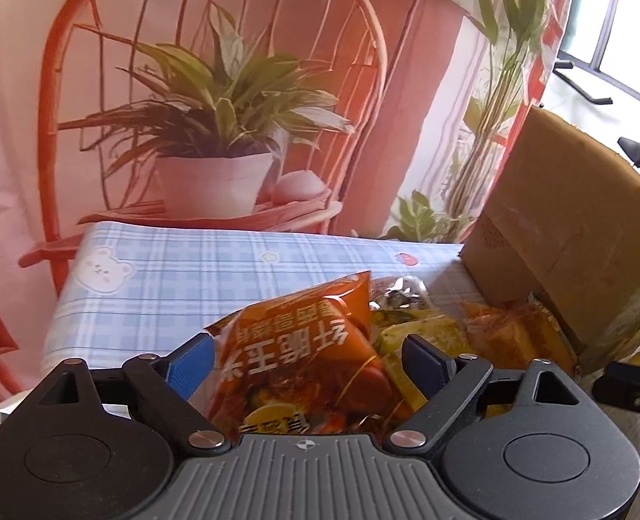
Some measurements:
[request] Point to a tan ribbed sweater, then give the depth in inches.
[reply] I don't see any tan ribbed sweater in this image.
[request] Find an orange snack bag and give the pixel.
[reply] [309, 360]
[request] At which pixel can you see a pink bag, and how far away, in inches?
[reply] I don't see the pink bag anywhere in the frame.
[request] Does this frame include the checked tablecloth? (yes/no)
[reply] yes
